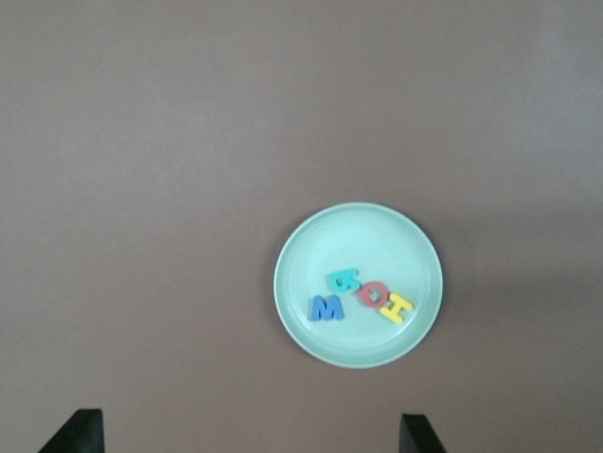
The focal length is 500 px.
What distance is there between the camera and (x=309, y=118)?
0.61m

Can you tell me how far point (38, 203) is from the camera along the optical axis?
0.63 m

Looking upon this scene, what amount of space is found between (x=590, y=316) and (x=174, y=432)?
550 mm

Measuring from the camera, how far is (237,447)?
2.135ft

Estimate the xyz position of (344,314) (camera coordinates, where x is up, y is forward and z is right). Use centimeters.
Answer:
(-11.0, 62.4, 5.3)

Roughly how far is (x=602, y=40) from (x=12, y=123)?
2.329ft

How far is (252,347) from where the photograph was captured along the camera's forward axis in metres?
0.64

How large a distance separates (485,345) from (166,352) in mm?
406

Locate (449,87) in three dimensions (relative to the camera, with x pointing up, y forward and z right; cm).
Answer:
(16.2, 60.0, 17.2)

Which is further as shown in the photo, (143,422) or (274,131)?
(143,422)

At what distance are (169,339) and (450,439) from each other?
1.265 feet

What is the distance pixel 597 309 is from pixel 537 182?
17.4 cm

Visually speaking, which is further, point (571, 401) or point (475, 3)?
point (571, 401)

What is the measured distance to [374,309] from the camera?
0.62 m

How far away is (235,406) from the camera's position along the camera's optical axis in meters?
0.65

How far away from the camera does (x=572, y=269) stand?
2.013 ft

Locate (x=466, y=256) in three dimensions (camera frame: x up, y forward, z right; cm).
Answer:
(-3.7, 61.6, 20.0)

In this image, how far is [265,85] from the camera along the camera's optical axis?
23.85 inches

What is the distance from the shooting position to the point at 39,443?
0.66 m

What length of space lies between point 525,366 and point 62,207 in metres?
0.62

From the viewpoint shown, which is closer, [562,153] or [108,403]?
[562,153]
